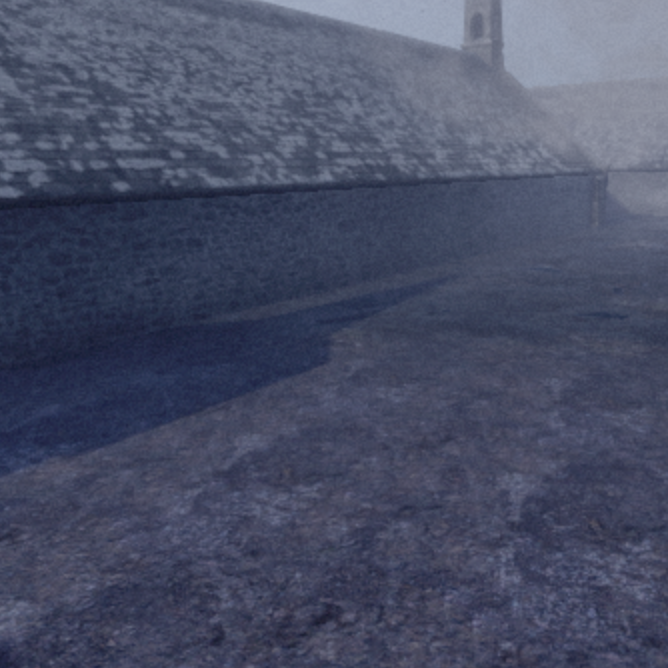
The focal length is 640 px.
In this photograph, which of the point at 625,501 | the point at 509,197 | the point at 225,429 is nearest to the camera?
the point at 625,501

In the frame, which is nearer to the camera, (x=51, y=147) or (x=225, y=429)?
(x=225, y=429)

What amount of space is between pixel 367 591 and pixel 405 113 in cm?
1962

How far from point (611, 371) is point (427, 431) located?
385 cm

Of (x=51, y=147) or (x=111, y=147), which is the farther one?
(x=111, y=147)

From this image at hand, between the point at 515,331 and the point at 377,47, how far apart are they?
57.4 feet

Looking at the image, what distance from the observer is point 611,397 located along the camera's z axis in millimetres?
9108

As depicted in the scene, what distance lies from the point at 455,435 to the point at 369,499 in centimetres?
183

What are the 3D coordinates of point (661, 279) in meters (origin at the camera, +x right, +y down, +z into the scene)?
(9.51, -1.60, 17.48)

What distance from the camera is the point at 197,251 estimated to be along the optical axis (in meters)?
14.3

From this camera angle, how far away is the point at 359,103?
20.8m

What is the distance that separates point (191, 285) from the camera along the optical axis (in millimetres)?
14380

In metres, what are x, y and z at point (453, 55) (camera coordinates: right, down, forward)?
(5.95, -13.93, 29.99)

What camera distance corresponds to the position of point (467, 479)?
23.3 ft

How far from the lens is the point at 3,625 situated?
549 centimetres

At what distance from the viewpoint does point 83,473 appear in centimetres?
786

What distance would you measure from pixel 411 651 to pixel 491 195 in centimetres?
2047

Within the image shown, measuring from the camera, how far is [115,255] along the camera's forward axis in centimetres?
1301

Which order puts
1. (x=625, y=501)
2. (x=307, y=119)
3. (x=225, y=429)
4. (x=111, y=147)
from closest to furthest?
(x=625, y=501) < (x=225, y=429) < (x=111, y=147) < (x=307, y=119)

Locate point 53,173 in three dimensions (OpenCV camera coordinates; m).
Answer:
(-5.05, -3.01, 12.15)

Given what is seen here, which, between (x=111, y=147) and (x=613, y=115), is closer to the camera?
(x=111, y=147)

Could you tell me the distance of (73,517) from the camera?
6.95 meters

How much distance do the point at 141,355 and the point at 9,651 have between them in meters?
7.46
